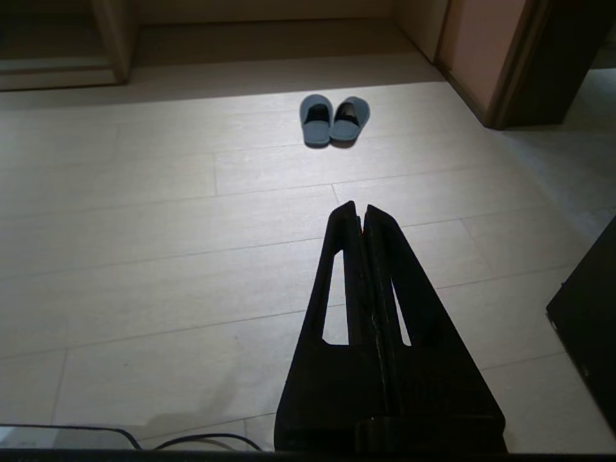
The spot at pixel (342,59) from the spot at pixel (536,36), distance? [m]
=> 0.77 metres
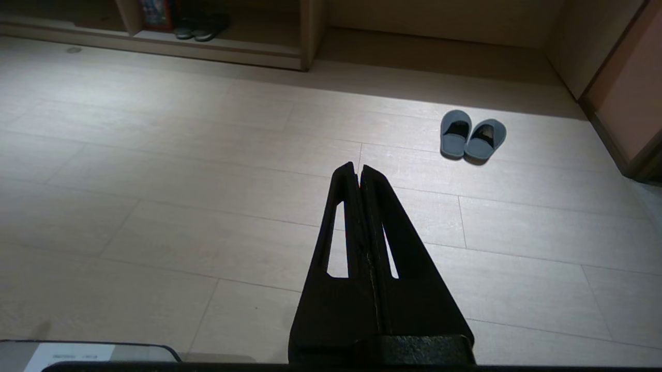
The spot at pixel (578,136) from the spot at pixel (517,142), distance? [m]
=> 0.27 metres
